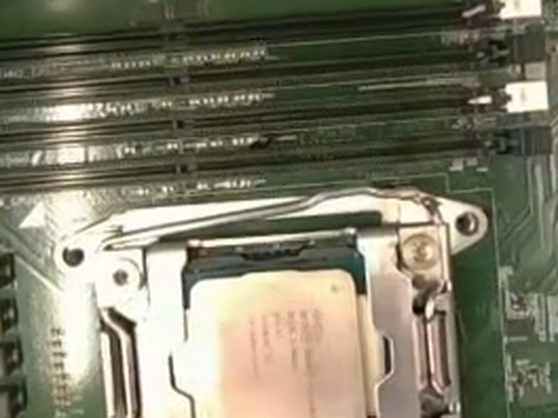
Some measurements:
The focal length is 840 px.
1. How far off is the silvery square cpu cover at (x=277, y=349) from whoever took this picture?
19.7 centimeters
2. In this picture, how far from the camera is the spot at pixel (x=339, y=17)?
19.5 centimeters
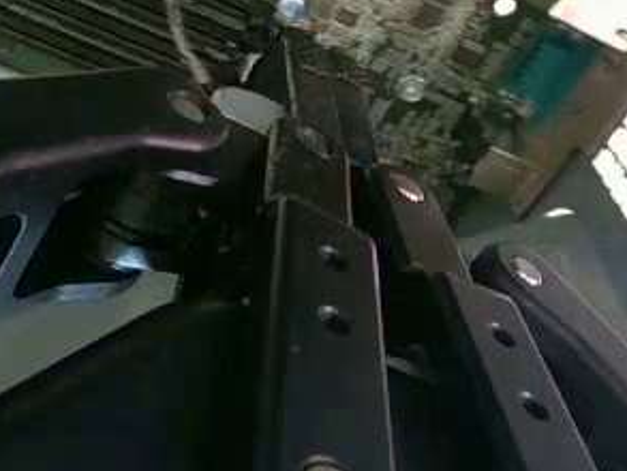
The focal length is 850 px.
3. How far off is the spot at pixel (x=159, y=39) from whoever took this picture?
22.1 centimeters
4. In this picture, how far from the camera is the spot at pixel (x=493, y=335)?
9.6 centimeters
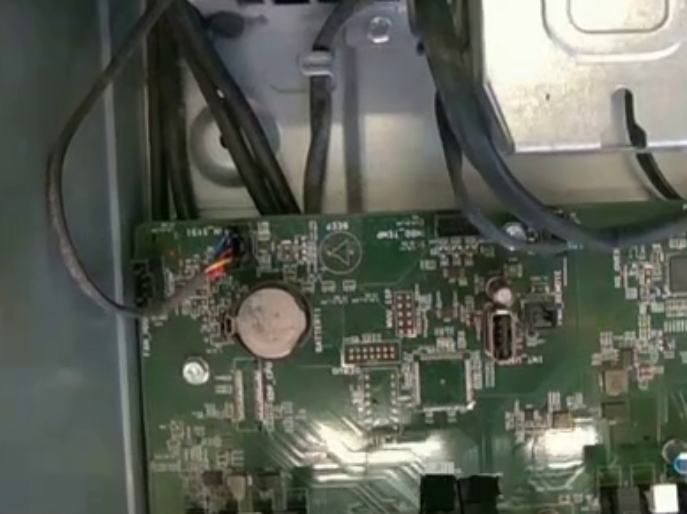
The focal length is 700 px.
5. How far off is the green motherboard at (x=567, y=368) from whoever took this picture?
20.3 centimeters
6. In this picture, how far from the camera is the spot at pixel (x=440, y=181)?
21.7 centimeters
